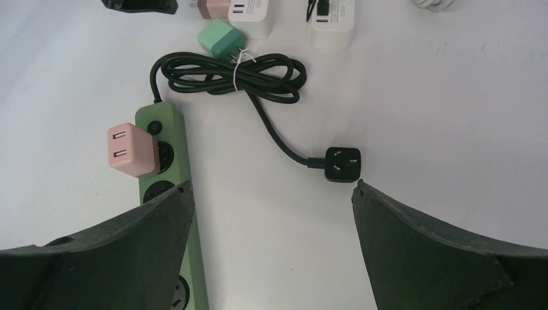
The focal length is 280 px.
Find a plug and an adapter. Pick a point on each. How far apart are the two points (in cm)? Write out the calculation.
Plug: pixel (134, 157), depth ≈ 24.1 cm
Adapter: pixel (331, 28), depth ≈ 31.6 cm
Difference across the image ≈ 23.7 cm
Depth difference = 31.6 − 24.1 = 7.5 cm
Distance = √(difference across the image² + depth difference²) = √(23.7² + 7.5²) = 24.9 cm
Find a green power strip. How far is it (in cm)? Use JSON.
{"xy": [168, 132], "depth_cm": 29.7}
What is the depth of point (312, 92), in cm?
32.3
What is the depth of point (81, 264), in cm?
6.2
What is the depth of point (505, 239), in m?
0.252
